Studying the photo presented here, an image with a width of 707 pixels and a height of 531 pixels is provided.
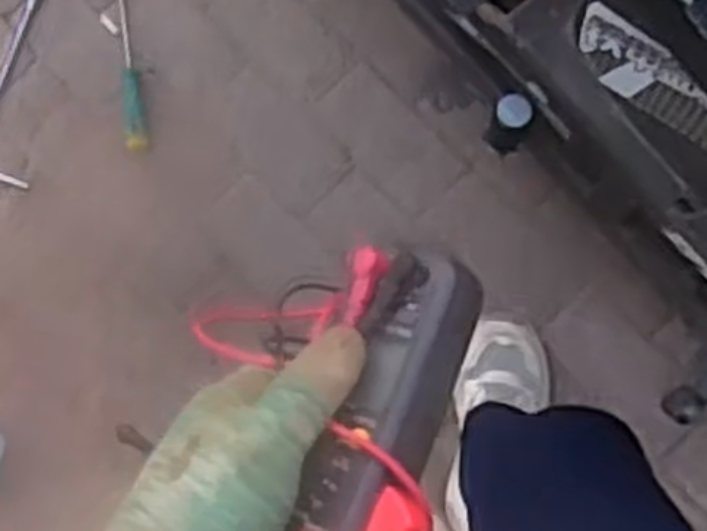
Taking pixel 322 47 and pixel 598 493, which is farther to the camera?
pixel 322 47

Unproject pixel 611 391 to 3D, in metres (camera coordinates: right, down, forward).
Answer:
(0.312, 0.153, 1.430)

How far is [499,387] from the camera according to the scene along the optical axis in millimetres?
1356

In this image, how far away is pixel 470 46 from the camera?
1.154 metres

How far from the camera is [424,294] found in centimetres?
42.9

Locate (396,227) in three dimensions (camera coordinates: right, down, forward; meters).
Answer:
(0.054, -0.050, 1.463)

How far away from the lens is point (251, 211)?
149.1cm

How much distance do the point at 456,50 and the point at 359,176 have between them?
0.326 meters

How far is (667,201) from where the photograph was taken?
3.285 feet

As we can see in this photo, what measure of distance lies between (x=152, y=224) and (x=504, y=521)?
2.075ft

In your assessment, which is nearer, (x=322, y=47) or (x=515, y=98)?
(x=515, y=98)

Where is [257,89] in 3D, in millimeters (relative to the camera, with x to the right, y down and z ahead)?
(-129, -238, 1476)

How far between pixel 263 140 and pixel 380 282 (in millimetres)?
1073

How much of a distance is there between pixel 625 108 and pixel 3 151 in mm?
873

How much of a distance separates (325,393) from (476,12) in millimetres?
685

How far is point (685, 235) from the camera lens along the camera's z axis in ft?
3.309

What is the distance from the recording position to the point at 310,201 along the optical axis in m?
1.476

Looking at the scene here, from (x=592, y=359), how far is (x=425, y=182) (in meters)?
0.298

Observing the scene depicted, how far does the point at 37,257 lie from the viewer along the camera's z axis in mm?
1488

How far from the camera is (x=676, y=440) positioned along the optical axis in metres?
1.367
